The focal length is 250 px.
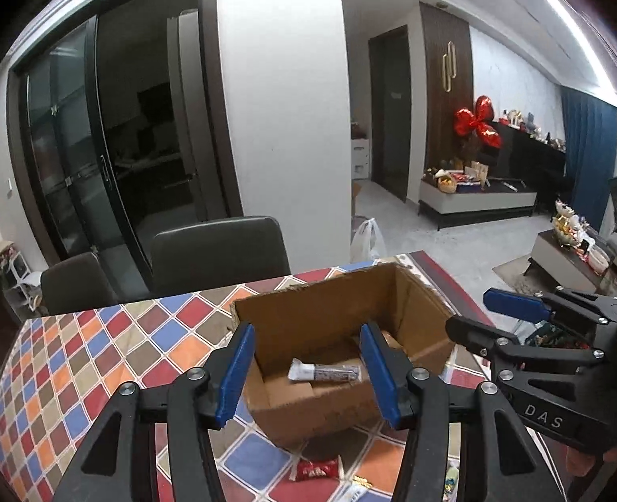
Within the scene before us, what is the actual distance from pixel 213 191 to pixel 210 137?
32.1cm

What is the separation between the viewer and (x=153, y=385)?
0.319 meters

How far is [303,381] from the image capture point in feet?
1.068

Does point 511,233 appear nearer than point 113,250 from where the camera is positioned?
No

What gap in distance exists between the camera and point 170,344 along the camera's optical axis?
0.398 m

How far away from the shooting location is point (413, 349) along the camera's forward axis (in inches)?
12.47

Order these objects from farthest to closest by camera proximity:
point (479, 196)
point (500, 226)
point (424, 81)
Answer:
point (500, 226), point (479, 196), point (424, 81)

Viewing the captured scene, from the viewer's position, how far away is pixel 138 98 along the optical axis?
997 mm

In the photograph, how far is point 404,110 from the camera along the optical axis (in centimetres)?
227.1

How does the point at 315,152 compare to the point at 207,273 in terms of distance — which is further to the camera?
the point at 315,152

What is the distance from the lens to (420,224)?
2224mm

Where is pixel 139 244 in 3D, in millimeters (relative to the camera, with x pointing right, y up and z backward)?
(-1075, 54, -1296)

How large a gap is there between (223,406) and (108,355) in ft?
1.717

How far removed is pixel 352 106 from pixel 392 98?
3.452 feet

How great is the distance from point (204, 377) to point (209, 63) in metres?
1.222

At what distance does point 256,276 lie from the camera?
601 mm

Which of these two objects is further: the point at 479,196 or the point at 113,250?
the point at 479,196

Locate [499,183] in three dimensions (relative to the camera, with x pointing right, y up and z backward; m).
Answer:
(2.277, 0.849, -2.207)

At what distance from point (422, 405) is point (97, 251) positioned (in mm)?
1873

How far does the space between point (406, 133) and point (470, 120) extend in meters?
0.773

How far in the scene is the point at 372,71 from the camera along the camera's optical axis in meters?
2.479

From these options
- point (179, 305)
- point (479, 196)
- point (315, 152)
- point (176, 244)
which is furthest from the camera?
point (479, 196)

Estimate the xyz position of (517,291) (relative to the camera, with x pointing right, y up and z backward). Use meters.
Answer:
(1.566, -0.275, -1.326)
